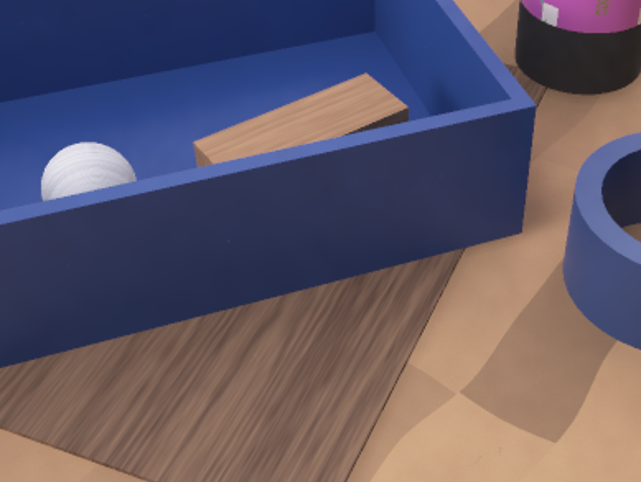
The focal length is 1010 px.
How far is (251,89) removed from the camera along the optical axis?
575mm

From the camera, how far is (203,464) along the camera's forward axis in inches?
15.59

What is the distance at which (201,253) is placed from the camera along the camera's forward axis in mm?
430

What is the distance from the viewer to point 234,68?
1.939ft

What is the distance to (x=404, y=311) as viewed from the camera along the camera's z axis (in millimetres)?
449

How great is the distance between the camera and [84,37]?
0.564 meters

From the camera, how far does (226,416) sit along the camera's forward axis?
16.23 inches
